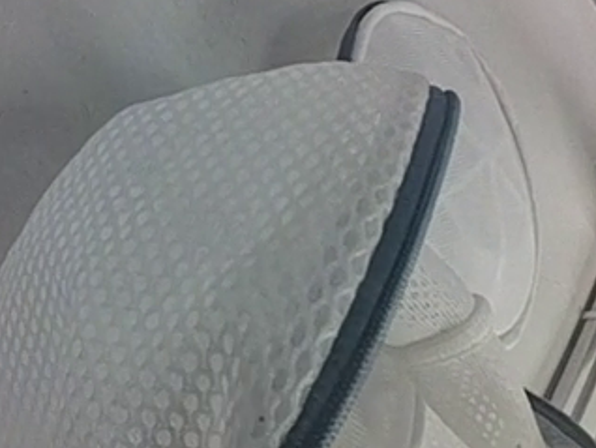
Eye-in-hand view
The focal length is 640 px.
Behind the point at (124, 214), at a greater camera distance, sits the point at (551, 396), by 203mm.
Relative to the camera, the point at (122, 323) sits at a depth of 101mm.
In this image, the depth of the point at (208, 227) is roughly 99mm.
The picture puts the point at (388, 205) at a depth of 85mm.
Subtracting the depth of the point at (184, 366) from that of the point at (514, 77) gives 257mm.
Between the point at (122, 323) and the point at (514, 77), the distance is 308mm.
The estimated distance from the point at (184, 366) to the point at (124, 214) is 31mm.
